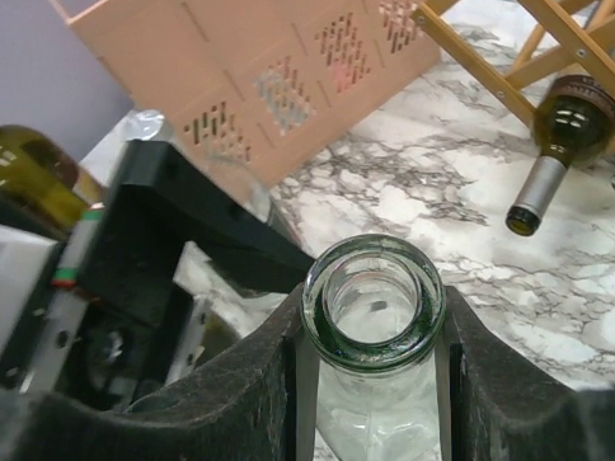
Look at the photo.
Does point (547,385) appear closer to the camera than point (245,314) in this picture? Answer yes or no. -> Yes
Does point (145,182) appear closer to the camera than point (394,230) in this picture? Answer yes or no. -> Yes
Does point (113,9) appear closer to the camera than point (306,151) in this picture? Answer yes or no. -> Yes
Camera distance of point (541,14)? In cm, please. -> Estimated at 40.7 cm.
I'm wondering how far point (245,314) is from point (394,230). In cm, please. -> Close to 17.5 cm.
